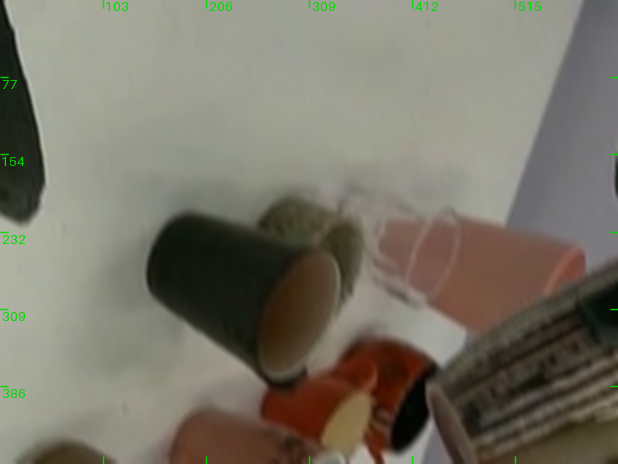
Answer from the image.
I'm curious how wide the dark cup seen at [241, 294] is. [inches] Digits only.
2.3
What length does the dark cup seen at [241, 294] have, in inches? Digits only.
3.8
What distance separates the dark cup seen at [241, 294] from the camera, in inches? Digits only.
17.7
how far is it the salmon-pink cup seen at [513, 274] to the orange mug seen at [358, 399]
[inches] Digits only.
5.1
